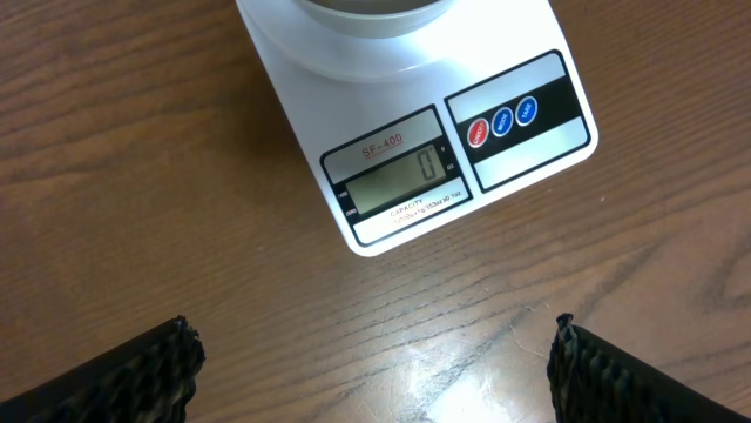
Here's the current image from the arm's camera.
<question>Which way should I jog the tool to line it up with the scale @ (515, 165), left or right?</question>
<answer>The answer is right.</answer>
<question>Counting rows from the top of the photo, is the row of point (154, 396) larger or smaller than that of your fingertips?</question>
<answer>The row number is larger for point (154, 396).</answer>
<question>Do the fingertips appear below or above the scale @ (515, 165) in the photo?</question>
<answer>In the photo, the fingertips are below the scale @ (515, 165).</answer>
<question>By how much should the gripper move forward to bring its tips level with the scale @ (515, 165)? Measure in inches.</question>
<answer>That'd be 5.1 inches.</answer>
